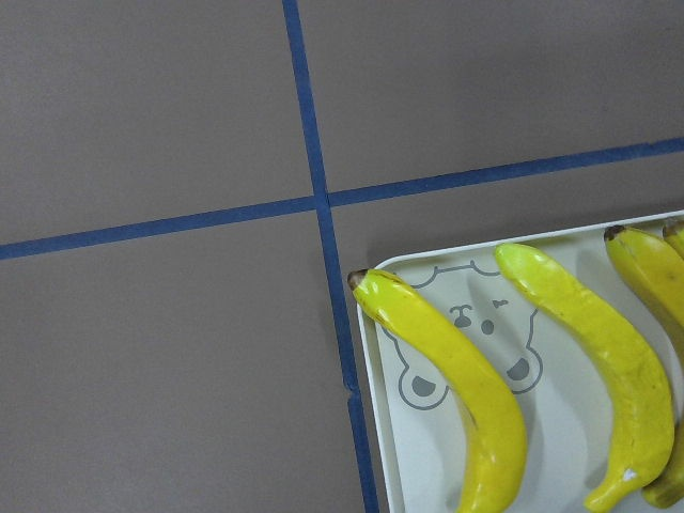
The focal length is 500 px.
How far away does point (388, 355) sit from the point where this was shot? Approx. 34.5 centimeters.
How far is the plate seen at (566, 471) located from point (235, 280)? Approx. 27.0 centimeters.
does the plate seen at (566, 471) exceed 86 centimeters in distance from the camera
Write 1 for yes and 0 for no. 0
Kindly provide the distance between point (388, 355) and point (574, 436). Approx. 14.5 centimeters.
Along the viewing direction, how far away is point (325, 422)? Approx. 34.8 centimeters.
